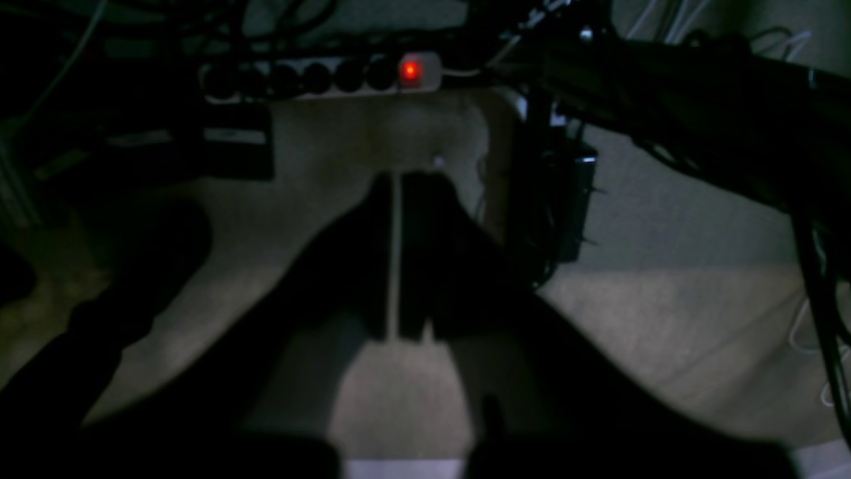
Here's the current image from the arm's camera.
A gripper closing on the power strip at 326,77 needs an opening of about 4.9 cm.
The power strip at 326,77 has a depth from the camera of 50.5 cm.
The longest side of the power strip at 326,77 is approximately 30.2 cm.
